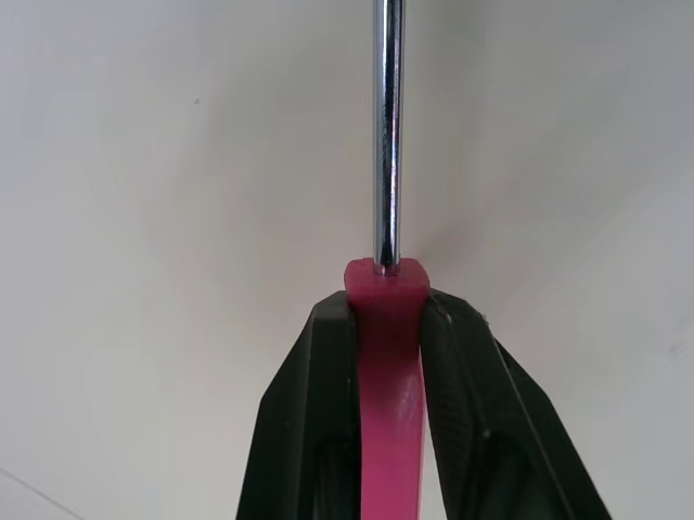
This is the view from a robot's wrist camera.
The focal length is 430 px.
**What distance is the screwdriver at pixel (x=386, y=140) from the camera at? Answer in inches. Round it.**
Roughly 3 in.

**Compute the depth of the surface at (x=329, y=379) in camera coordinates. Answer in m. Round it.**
Looks like 0.07 m.

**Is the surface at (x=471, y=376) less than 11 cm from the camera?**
yep

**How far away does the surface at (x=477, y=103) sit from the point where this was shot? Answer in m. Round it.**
Around 0.11 m.

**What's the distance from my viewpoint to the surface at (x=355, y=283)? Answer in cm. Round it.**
Close to 9 cm.

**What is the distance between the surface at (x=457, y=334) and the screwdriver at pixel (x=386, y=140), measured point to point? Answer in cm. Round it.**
I get 4 cm.

